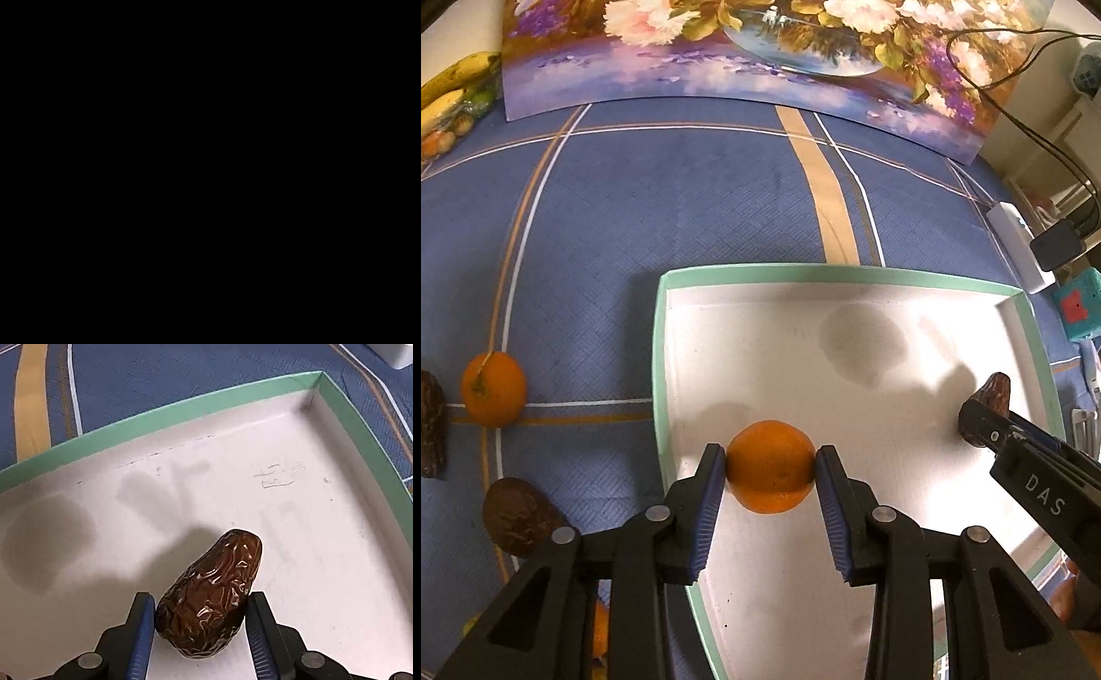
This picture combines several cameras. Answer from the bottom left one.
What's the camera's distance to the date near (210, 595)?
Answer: 109 millimeters
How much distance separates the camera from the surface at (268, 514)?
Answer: 157 millimeters
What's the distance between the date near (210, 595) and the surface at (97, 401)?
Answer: 144 millimeters
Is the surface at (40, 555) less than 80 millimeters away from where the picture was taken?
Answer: No
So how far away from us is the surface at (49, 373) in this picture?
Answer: 197 millimeters
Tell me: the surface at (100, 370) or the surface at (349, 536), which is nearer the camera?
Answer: The surface at (349, 536)
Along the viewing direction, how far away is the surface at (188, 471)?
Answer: 167 millimeters
